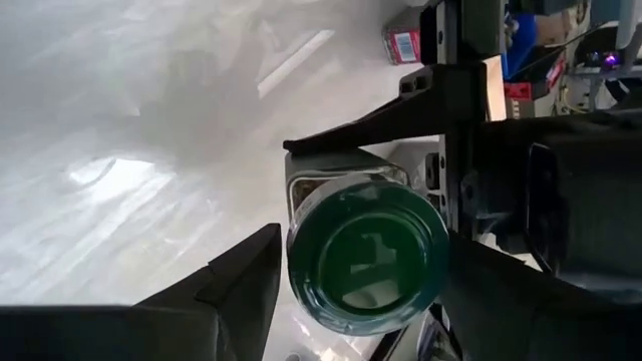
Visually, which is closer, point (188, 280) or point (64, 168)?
point (188, 280)

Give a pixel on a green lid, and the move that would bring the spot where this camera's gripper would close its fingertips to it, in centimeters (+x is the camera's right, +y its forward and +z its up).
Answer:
(368, 258), offset (0.2, -2.4, -0.1)

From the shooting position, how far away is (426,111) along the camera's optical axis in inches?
5.60

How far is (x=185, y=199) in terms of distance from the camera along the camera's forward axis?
0.807 feet

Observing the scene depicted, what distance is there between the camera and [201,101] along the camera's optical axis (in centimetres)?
24.2

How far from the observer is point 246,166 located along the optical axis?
27.9cm

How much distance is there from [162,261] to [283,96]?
16.9 cm

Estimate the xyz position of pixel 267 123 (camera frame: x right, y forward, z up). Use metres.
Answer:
(-0.048, 0.286, 0.051)

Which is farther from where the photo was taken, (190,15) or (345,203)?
(190,15)

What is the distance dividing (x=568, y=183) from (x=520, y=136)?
4.9cm

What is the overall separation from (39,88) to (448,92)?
0.215 metres

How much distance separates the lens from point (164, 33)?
216 mm

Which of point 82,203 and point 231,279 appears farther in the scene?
point 82,203

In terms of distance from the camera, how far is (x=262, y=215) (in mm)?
300

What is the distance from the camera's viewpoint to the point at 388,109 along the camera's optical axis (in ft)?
0.493

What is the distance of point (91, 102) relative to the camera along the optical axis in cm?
19.5

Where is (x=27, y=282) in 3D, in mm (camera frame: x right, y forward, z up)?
(-172, 188, -59)

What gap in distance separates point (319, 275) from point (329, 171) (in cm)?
4.5
